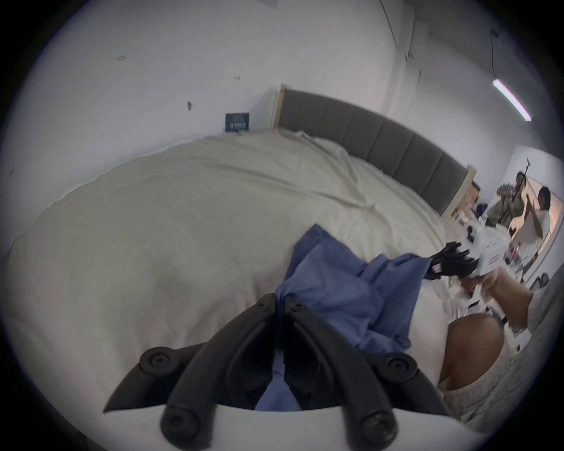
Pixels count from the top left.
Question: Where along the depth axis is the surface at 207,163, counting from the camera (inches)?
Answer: 17.9

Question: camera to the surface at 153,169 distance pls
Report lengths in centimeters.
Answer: 40.0

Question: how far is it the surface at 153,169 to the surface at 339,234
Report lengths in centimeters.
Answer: 56.9

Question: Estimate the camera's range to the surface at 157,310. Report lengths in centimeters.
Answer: 16.5

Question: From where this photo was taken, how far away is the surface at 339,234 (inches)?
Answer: 14.1

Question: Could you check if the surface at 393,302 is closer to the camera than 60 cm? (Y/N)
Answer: Y.

